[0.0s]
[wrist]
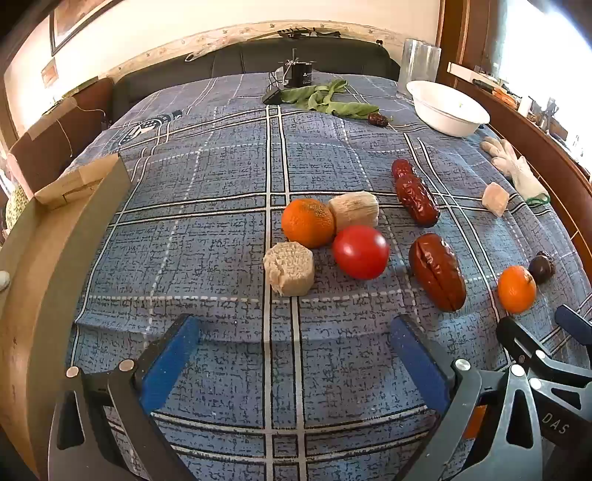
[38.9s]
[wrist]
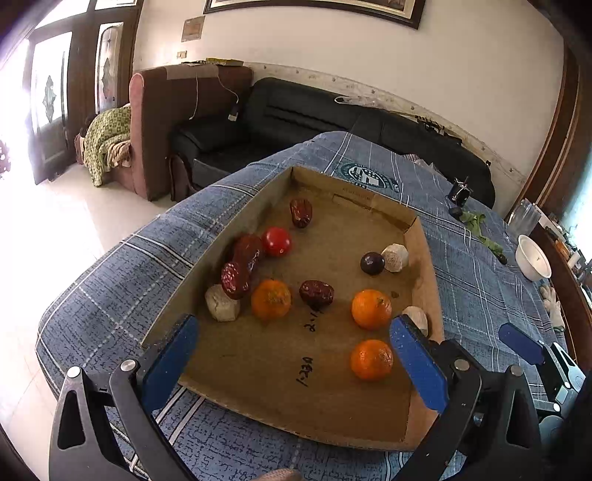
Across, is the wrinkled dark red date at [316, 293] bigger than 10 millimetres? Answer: Yes
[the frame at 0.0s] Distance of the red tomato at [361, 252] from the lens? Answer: About 112 millimetres
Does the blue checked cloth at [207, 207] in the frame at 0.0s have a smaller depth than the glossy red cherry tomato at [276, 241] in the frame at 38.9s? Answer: Yes
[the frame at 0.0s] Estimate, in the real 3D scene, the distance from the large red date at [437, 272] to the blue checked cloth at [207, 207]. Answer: About 160 millimetres
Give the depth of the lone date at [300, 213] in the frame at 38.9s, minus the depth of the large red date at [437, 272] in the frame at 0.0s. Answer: 148 millimetres
